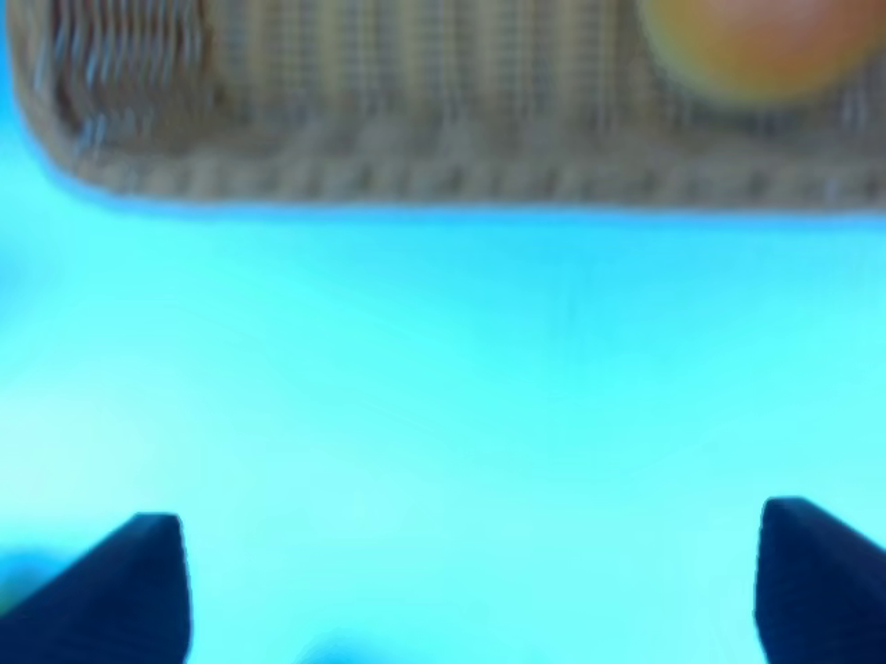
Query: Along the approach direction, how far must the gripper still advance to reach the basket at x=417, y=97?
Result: Approx. 182 mm.
